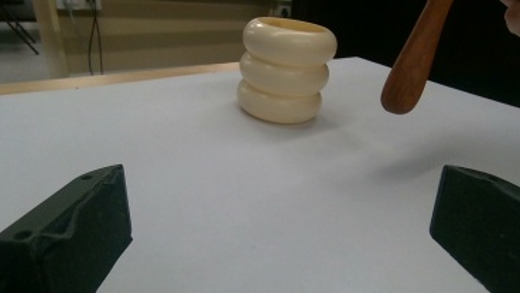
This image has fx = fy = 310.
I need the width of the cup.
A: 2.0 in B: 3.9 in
B
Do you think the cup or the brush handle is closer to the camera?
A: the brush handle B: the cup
A
